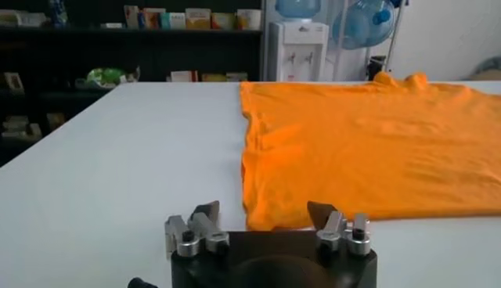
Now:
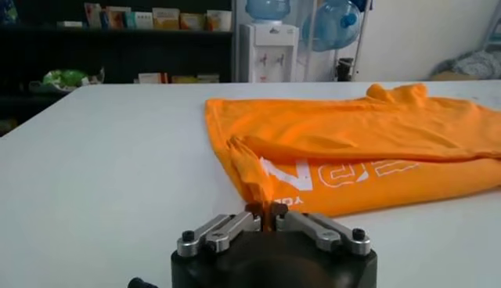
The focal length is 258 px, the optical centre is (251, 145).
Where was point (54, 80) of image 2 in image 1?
[96, 77]
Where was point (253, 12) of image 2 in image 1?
[283, 11]
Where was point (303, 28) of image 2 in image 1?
[333, 26]
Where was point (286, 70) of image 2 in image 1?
[314, 68]
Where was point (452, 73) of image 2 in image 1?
[497, 72]
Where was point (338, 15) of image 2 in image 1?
[371, 11]
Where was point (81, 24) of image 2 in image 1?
[120, 25]
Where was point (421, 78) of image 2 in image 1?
[461, 78]
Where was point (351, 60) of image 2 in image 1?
[383, 58]
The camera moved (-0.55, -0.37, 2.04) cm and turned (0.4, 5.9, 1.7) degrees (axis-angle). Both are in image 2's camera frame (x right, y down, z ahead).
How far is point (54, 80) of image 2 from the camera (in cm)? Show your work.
Same point in image 1: (96, 77)
Lens distortion: small
Corrected for the turn = (96, 77) rotated by (-0.4, -5.9, -1.7) degrees = (56, 79)
Shift in x = 56 - 54 = 2 px, too small to triangulate
Estimated depth ≈ 145.4 cm
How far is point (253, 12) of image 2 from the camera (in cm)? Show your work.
Same point in image 1: (283, 11)
Lens distortion: small
Corrected for the turn = (283, 11) rotated by (-0.4, -5.9, -1.7) degrees = (252, 14)
Shift in y = 14 - 12 = 2 px, too small to triangulate
Estimated depth ≈ 148.2 cm
